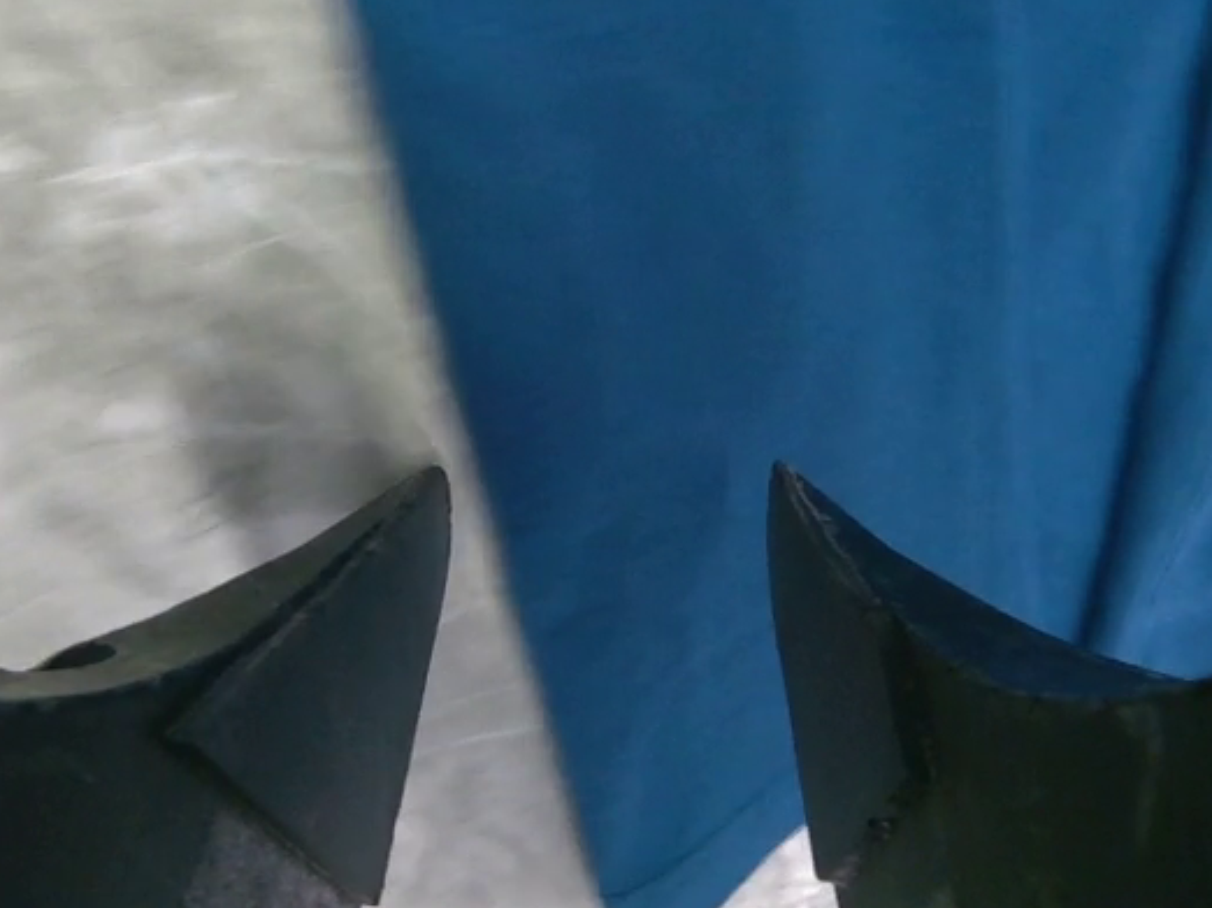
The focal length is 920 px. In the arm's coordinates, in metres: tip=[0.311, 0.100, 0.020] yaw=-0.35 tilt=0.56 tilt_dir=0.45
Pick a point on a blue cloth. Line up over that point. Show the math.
Blue cloth: pixel (909, 161)
Spot straight below the gripper: (586, 464)
Error right in the image ≈ 0.060 m
Error up in the image ≈ 0.044 m
Image right, in the arm's axes = (cos(yaw), sin(yaw)) = (cos(-0.35), sin(-0.35)) = (0.939, -0.343)
Image up, in the arm's axes = (-sin(yaw), cos(yaw)) = (0.343, 0.939)
Move = error right · image right + error up · image up = 0.060 · (0.939, -0.343) + 0.044 · (0.343, 0.939) = (0.071, 0.021) m
Goal = tip + move = (0.311, 0.100) + (0.071, 0.021) = (0.382, 0.121) m
Distance to move = √(0.071² + 0.021²) = 0.074 m
Lined up before moving (within 0.02 m)? 0.074 ≥ 0.02, so no
